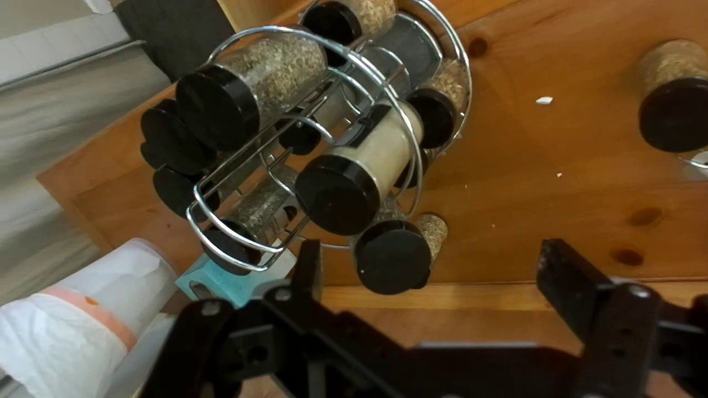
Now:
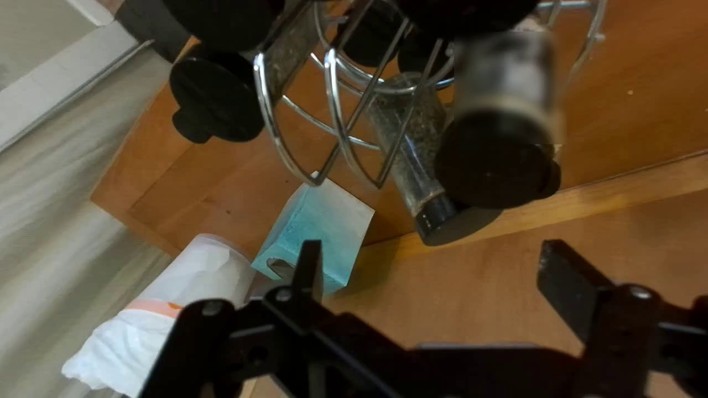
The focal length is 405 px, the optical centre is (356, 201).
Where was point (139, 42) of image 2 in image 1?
[131, 38]
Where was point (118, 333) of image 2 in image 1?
[25, 315]
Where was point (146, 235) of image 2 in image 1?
[82, 225]
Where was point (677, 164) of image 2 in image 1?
[520, 285]
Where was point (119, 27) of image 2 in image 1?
[115, 20]
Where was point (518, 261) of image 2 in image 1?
[395, 332]
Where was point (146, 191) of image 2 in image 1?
[96, 187]
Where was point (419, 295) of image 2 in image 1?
hidden
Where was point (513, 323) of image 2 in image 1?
hidden
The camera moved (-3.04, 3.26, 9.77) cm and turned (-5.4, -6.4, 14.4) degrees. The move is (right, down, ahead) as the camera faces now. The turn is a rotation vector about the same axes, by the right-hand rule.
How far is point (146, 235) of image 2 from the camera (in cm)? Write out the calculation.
Same point in image 1: (82, 225)
Lens distortion: small
Without the rotation = (82, 225) rotated by (5.4, 6.4, -14.4) degrees = (154, 244)
Parallax in y = 244 - 235 = 9 px, too small to triangulate
Estimated depth ≈ 100.4 cm
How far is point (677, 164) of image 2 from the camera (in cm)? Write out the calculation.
Same point in image 1: (520, 285)
Lens distortion: small
Without the rotation = (520, 285) rotated by (5.4, 6.4, -14.4) degrees = (585, 199)
Parallax in x = 585 - 677 = -92 px
Pixels from centre = 585 - 356 = 229 px
Depth = (focal length × move right - pixels from centre × move ahead) / parallax = (405 × (-3.04) - 229 × 9.77) / (-92) = (-1231.2 - 2237.33) / (-92) = -3468.53 / (-92) = 37.7 cm
